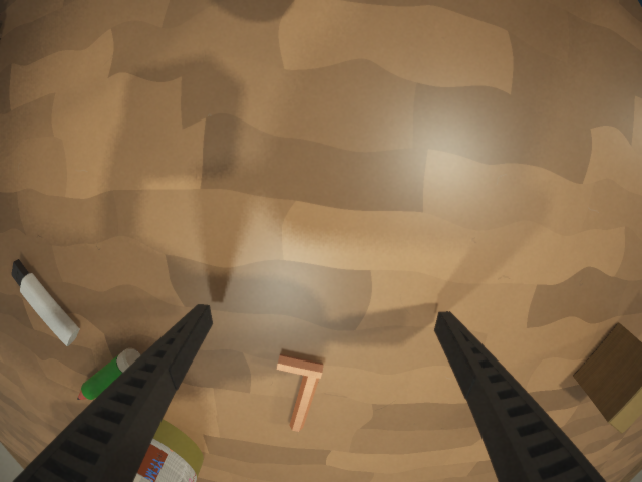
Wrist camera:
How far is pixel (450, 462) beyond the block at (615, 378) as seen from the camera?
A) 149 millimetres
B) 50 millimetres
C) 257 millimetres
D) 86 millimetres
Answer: B
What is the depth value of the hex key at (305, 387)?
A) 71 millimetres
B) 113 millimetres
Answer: B
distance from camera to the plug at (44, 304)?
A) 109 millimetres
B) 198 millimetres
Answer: A
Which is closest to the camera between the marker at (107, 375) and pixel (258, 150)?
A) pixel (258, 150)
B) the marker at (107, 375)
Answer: A
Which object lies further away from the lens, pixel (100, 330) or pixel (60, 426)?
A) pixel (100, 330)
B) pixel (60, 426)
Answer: B
